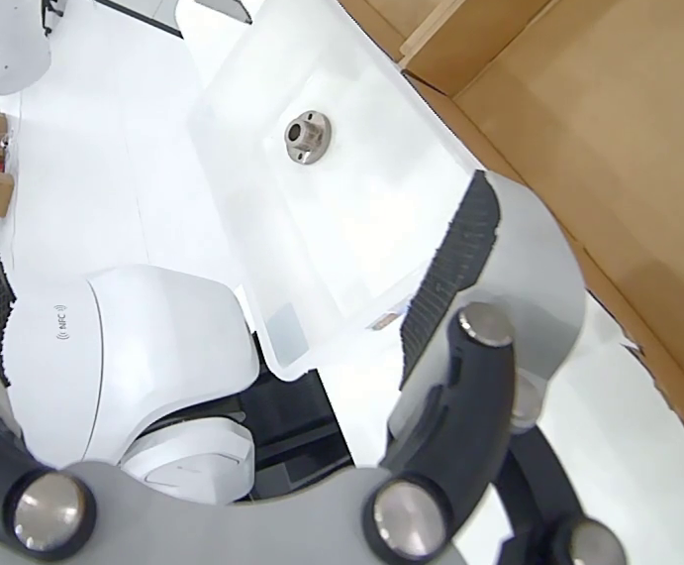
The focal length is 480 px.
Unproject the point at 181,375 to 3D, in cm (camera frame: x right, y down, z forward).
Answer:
(-16.6, 9.6, 48.2)

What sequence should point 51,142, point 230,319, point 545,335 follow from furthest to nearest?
point 51,142 > point 230,319 > point 545,335

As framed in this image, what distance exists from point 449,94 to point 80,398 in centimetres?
41.7

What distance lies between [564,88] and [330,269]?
0.238 m

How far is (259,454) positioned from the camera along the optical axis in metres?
0.573

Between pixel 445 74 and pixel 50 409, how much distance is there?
43.3 cm

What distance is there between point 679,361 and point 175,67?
244.7 centimetres

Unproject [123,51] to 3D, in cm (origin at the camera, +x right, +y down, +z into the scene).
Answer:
(-143.4, -148.9, 270.5)

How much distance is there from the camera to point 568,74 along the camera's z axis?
12.90 inches

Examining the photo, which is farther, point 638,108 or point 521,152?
point 521,152

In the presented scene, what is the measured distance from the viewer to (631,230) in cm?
30.6

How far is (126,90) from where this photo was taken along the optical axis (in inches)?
102.25

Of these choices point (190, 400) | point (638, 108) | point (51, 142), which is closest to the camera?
point (638, 108)

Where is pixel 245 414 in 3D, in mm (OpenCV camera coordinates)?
(-116, 152, 571)

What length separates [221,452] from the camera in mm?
496

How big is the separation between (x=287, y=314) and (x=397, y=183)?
0.470ft

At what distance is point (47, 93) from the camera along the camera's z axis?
3734 mm

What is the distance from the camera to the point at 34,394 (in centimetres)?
39.4

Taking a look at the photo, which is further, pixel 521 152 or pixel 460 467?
pixel 521 152

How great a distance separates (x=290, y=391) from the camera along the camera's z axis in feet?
2.063

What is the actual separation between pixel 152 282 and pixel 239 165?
0.549ft

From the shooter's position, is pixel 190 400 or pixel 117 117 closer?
pixel 190 400

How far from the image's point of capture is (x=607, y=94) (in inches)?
12.33
